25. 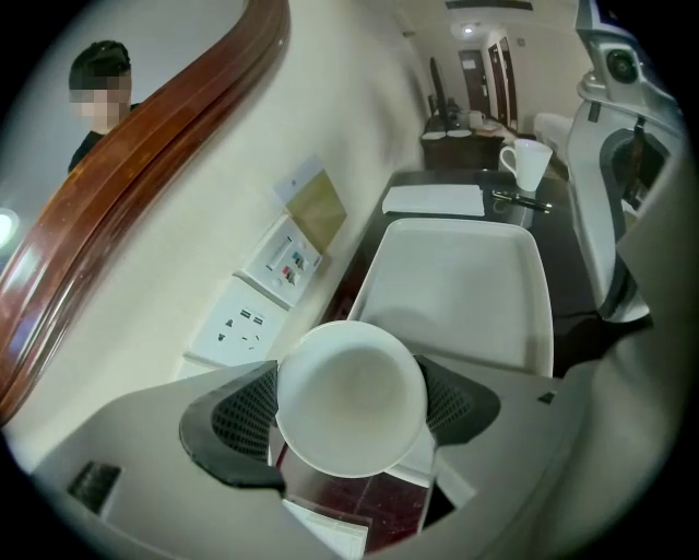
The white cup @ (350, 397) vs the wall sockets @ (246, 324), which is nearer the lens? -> white cup
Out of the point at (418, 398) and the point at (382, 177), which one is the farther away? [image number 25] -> point at (382, 177)
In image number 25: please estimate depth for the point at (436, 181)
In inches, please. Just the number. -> 13.8
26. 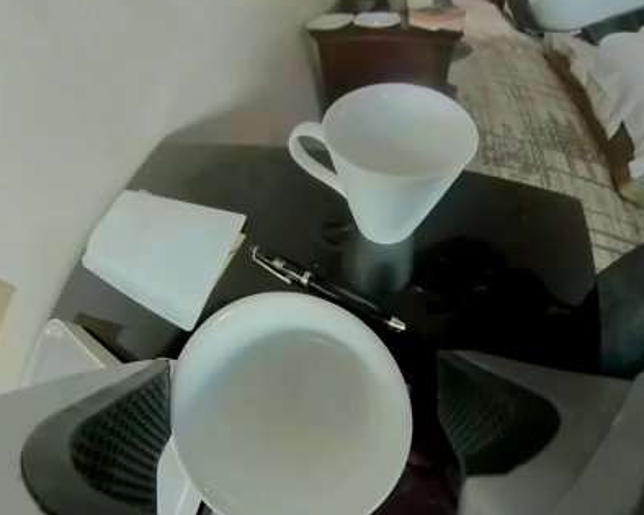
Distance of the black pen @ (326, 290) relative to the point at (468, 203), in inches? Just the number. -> 6.3
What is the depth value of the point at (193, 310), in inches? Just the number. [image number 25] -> 4.7
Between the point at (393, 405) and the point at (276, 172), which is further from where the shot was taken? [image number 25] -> point at (276, 172)
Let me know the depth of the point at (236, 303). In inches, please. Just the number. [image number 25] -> 5.9
